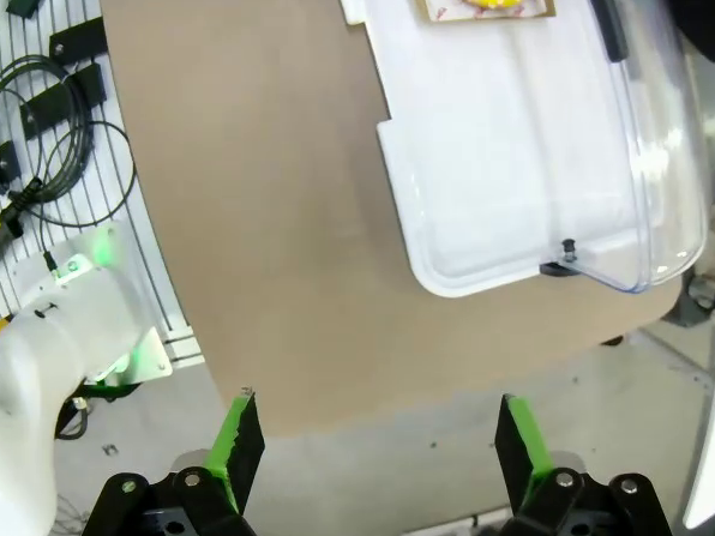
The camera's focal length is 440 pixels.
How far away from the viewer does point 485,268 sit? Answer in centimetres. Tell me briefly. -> 42.9 centimeters from the camera.
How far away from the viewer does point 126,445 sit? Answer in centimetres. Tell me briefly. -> 149.7 centimeters from the camera.
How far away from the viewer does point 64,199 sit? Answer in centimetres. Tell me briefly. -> 53.9 centimeters from the camera.
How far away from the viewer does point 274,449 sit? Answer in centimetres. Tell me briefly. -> 155.6 centimeters from the camera.
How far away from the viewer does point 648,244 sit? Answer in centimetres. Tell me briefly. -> 26.2 centimeters from the camera.
